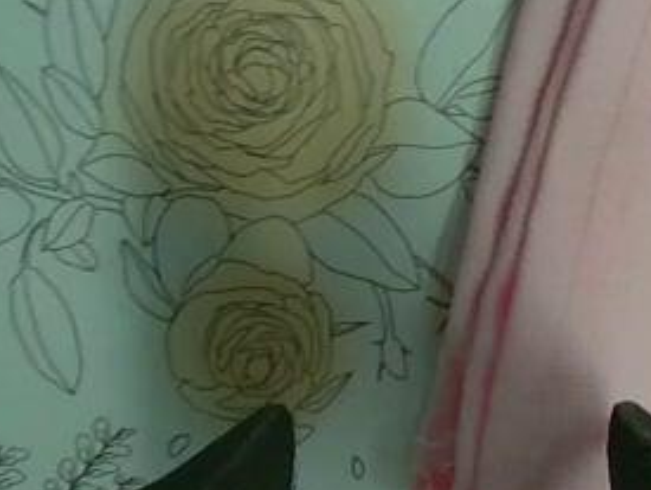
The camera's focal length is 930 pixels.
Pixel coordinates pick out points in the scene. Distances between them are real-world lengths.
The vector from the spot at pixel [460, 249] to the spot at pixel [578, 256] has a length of 20 millimetres.
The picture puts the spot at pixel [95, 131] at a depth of 139 millimetres.
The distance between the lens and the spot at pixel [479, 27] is 140 millimetres.
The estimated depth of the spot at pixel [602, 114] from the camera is 145 millimetres.
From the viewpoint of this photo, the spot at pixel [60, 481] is 152 millimetres away.
